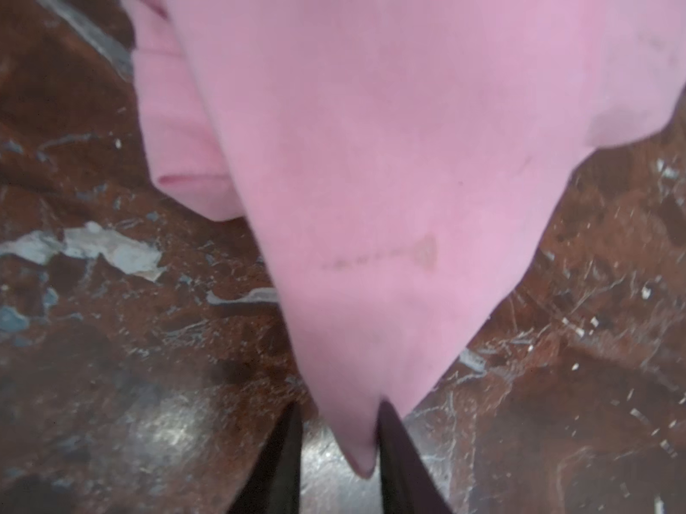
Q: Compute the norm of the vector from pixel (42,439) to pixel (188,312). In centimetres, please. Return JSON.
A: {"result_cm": 5.8}
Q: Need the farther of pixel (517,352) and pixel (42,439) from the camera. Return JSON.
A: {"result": "pixel (517,352)"}
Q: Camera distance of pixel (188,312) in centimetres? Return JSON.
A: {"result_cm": 10.9}
